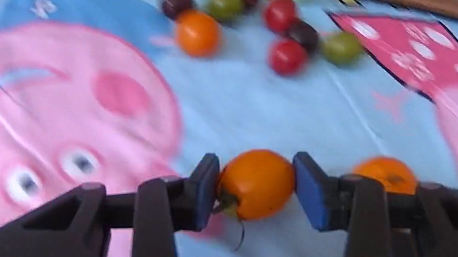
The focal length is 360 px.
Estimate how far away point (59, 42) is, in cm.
19.6
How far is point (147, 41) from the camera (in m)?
0.224
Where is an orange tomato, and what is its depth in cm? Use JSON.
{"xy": [255, 183], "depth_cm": 13.6}
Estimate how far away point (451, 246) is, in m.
0.059
